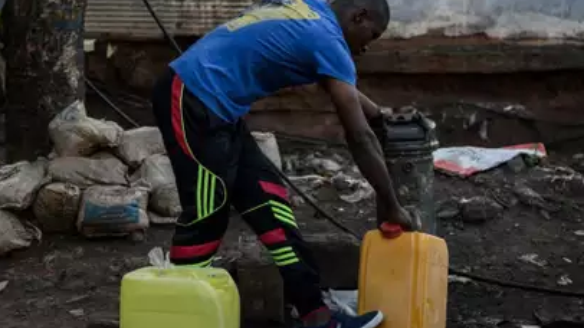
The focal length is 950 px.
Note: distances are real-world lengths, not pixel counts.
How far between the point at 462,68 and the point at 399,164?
16.2 feet

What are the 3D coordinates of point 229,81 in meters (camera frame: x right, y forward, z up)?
(-0.24, 3.62, 0.32)

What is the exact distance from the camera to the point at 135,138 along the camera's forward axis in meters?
6.50

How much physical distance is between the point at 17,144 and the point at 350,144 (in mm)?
3624

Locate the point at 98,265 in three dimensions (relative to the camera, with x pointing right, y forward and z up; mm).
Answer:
(-1146, 5572, -601)

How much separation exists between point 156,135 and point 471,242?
2.26 meters

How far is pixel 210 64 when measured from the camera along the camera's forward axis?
3.60 metres

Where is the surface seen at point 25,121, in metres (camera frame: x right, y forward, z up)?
(-1.84, 6.50, 0.29)

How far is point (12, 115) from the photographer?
6.53 metres

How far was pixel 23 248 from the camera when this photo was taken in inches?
230

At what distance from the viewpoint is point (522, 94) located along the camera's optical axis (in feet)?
31.0

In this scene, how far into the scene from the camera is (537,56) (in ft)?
30.3

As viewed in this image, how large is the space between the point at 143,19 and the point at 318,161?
2668mm

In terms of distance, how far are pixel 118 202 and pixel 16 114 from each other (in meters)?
1.19

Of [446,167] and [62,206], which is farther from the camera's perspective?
[446,167]

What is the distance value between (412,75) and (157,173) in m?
3.85

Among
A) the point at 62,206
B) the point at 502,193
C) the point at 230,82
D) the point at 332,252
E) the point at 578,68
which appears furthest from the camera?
the point at 578,68

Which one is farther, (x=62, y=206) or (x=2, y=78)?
(x=2, y=78)

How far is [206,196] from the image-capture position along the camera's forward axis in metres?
3.61

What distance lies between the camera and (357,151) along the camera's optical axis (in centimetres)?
359

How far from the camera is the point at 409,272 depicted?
12.1 feet

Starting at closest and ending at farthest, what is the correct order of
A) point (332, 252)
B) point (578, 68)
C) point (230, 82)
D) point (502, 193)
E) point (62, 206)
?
point (230, 82) → point (332, 252) → point (62, 206) → point (502, 193) → point (578, 68)

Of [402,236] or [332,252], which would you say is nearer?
[402,236]
